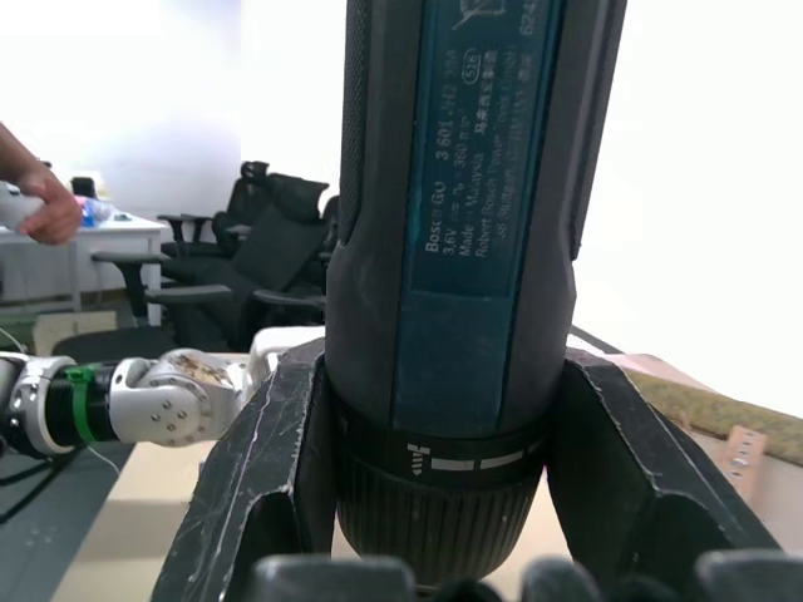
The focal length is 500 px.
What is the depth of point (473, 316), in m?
0.064
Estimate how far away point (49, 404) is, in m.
0.319
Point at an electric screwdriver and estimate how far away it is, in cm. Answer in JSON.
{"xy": [474, 105], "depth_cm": 5.8}
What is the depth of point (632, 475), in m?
0.060
